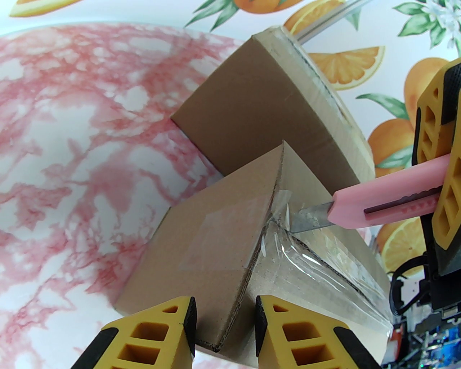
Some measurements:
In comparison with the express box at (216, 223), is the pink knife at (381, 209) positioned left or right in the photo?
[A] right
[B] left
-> A
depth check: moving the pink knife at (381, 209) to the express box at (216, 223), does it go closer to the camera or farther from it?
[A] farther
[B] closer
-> A
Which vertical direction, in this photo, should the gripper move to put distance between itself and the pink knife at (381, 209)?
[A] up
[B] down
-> B
